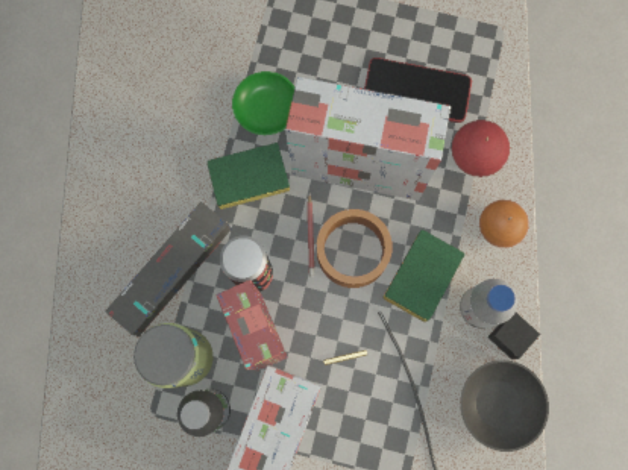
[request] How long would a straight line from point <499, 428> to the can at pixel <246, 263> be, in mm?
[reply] 381
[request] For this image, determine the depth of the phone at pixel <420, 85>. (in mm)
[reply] 1047
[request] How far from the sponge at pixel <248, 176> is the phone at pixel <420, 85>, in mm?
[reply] 266
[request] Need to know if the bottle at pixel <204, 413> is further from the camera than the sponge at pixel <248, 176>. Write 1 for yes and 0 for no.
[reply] 0
